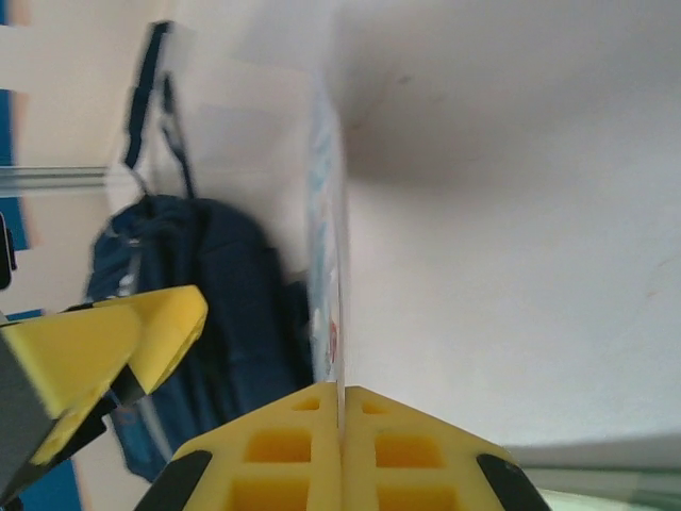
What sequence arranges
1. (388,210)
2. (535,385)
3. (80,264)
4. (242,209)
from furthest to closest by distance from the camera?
(80,264) > (242,209) > (388,210) > (535,385)

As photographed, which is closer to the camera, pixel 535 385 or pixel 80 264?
pixel 535 385

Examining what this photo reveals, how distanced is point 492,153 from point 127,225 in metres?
0.433

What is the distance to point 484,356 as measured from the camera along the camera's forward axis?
0.647 feet

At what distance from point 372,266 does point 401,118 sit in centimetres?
8.4

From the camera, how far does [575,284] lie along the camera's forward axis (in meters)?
0.161

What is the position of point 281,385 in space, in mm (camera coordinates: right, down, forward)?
(-37, 85, 274)

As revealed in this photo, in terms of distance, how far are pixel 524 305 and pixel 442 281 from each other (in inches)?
1.69

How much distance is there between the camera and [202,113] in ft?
1.315

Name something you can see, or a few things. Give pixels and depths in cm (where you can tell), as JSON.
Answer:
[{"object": "thin packet", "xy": [327, 266]}, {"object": "bag", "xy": [229, 309], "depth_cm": 28.4}]

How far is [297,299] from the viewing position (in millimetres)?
285

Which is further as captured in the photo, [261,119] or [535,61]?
[261,119]

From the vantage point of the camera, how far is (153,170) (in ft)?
1.770

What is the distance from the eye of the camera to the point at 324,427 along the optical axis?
7.2 centimetres

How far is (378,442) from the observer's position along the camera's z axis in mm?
70

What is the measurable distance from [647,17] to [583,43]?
0.019 metres

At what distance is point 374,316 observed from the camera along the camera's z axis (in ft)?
0.830

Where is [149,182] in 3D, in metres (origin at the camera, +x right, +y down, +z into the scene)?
(-0.254, -0.098, 0.560)
